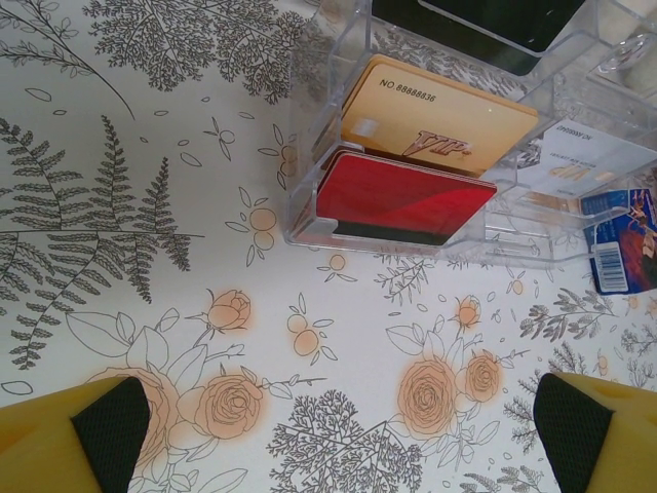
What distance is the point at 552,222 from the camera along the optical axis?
0.284 m

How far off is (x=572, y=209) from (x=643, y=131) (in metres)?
0.098

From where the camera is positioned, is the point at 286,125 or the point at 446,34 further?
the point at 286,125

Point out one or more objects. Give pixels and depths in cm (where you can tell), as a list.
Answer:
- clear card holder (431, 134)
- credit cards (406, 195): 17.9 cm

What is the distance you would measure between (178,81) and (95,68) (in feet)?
0.106

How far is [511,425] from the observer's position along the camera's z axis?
0.238 meters

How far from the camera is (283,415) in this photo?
17.8 cm

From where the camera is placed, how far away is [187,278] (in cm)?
16.9

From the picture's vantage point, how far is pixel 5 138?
0.147 metres

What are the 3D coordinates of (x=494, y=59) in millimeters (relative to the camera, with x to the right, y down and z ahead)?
(69, -80, 169)

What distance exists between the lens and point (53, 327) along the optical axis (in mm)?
145

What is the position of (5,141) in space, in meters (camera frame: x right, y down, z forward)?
(-0.121, -0.039, 0.147)

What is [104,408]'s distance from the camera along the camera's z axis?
3.08 inches

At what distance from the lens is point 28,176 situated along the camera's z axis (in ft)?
0.488

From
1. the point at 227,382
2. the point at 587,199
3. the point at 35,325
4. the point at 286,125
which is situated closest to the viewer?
the point at 35,325

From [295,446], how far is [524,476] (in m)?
0.152

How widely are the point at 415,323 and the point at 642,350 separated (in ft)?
0.734

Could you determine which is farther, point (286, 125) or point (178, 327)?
point (286, 125)
